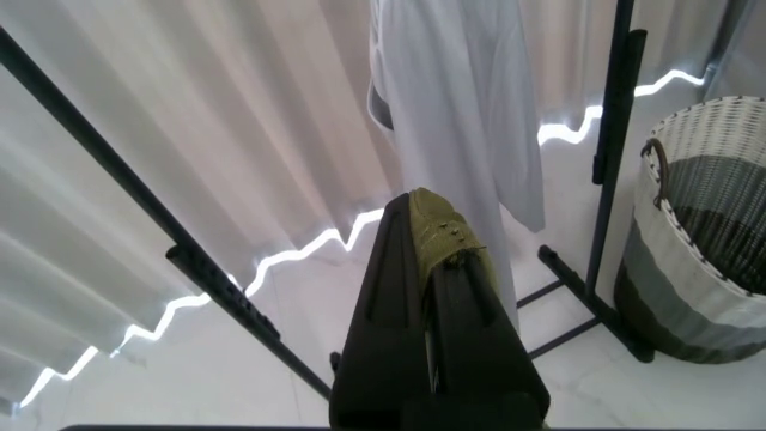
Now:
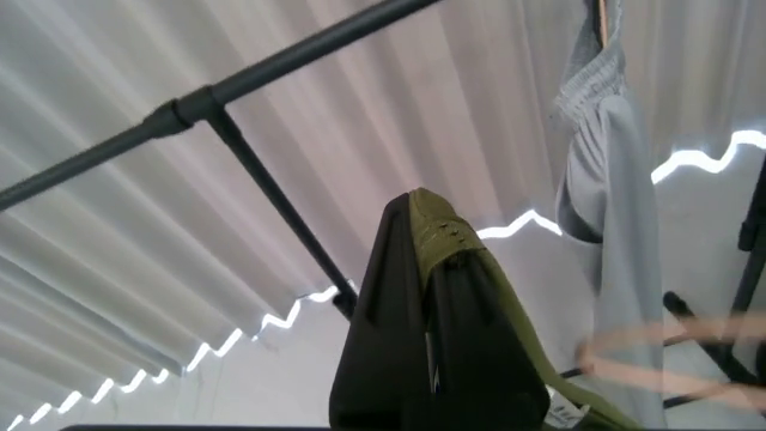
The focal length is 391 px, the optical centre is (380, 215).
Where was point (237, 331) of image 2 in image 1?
[91, 349]
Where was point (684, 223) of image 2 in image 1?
[551, 185]
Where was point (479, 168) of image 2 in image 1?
[360, 137]
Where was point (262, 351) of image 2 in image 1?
[126, 365]
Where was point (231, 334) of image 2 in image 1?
[83, 353]
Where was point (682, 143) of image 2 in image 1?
[548, 118]
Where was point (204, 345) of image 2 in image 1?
[46, 370]
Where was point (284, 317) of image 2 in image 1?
[151, 328]
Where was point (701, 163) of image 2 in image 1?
[565, 135]
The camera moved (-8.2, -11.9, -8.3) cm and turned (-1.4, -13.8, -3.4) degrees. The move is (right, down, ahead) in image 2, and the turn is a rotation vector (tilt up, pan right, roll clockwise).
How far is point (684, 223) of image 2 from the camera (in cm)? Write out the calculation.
Match in image 1: (551, 185)
Lens distortion: small
Corrected for the turn = (551, 185) rotated by (1.4, 13.8, 3.4) degrees = (682, 185)
Parallax in y = 185 − 223 = -38 px
Pixels from centre = 185 − 215 = -30 px
Depth = (focal length × move down − pixels from centre × move ahead) ÷ parallax = (391 × (-11.9) − (-30) × (-8.3)) ÷ (-38) = (-4652.9 − 249) ÷ (-38) = -4901.9 ÷ (-38) = 129.0 cm
